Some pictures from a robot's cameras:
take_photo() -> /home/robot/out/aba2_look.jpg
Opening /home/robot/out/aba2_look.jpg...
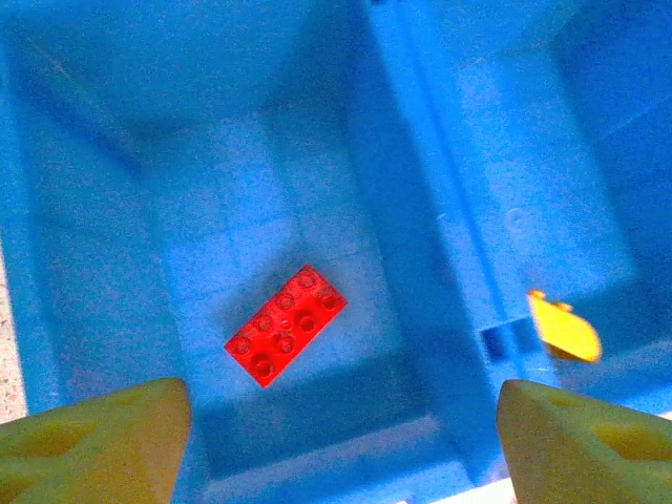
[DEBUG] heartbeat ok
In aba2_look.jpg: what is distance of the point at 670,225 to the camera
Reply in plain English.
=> As far as I can tell, the point at 670,225 is 0.222 m from the camera.
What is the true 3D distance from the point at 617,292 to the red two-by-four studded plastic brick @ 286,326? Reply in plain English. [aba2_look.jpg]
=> The distance of the point at 617,292 from the red two-by-four studded plastic brick @ 286,326 is about 0.203 m.
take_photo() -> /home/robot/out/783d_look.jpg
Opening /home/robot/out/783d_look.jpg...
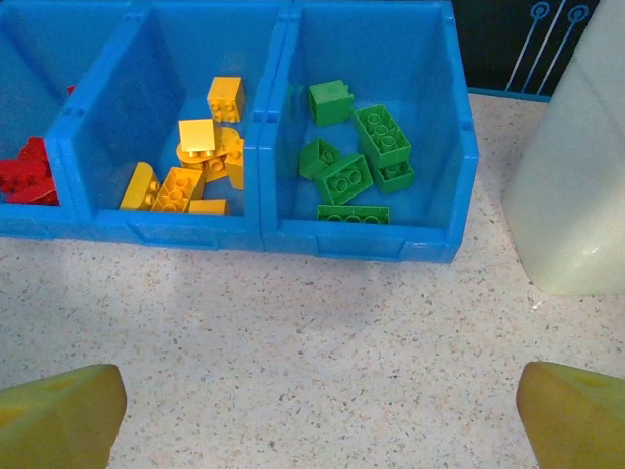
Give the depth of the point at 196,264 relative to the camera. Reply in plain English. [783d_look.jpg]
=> The point at 196,264 lies at roughly 0.360 m from the camera.
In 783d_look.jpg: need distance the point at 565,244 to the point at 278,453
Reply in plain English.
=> As the crow flies, the point at 565,244 to the point at 278,453 is 0.254 m.
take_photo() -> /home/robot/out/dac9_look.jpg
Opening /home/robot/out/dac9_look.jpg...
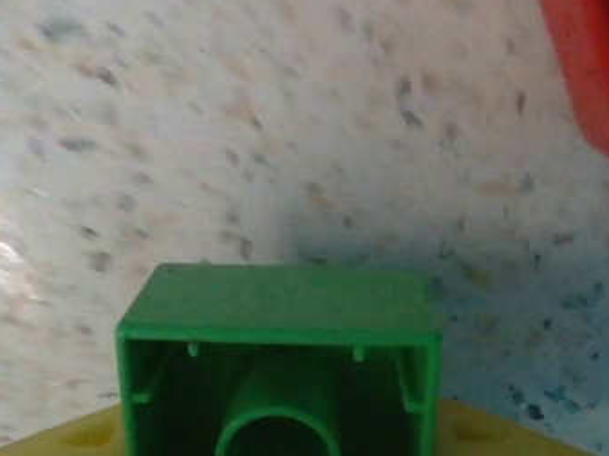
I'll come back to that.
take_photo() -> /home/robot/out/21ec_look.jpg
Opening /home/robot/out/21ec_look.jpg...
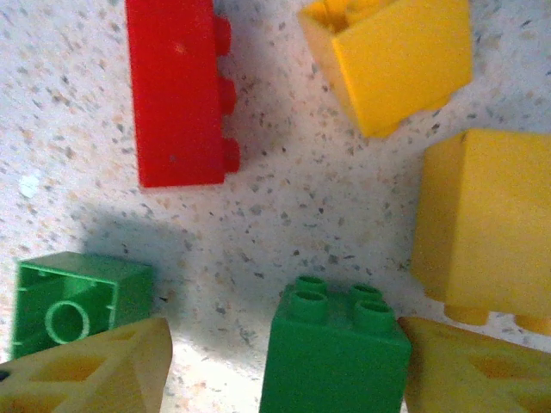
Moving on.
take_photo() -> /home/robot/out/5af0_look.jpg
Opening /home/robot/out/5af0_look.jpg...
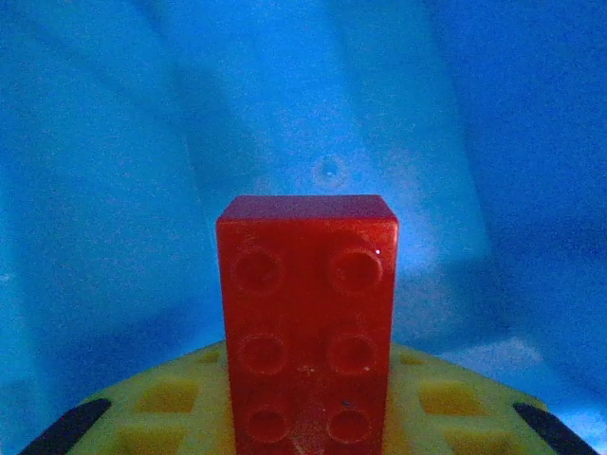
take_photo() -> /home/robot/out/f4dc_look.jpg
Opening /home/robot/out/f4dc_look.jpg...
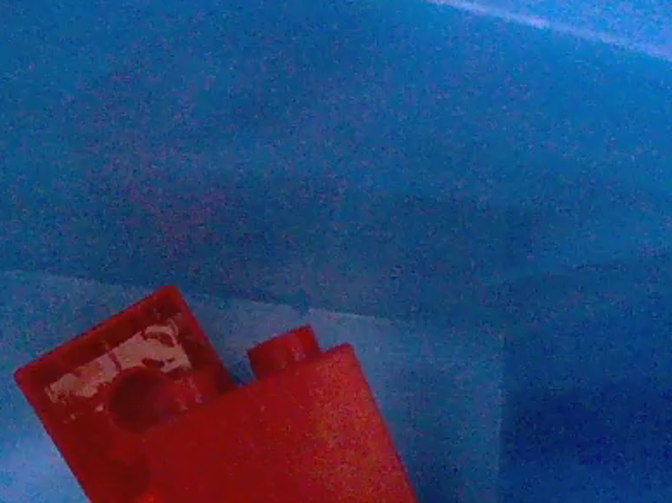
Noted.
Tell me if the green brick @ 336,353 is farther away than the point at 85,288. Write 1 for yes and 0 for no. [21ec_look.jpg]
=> 0
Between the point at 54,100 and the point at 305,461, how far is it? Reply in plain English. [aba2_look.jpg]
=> The 3D distance between the point at 305,461 and the point at 54,100 comes to 0.207 m.
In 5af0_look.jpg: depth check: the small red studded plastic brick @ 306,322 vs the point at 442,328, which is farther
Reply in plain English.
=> Seen from the camera, of the small red studded plastic brick @ 306,322 and the point at 442,328 the further one is the point at 442,328.
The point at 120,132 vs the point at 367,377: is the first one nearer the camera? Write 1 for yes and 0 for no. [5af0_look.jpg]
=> 0
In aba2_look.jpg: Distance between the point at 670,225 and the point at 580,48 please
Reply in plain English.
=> The Euclidean distance from the point at 670,225 to the point at 580,48 measures 0.118 m.
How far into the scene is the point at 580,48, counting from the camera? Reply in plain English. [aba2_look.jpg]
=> The distance from the camera to the point at 580,48 is 0.248 m.
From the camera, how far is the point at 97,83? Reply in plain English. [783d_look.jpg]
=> The point at 97,83 is at a depth of 0.331 m.
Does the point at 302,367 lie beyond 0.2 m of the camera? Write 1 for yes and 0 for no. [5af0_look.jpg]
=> 0
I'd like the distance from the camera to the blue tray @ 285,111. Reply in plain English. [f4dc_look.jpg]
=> The blue tray @ 285,111 lies at roughly 0.071 m from the camera.
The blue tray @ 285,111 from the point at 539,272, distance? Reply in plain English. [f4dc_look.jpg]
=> The distance of the blue tray @ 285,111 from the point at 539,272 is about 0.060 m.
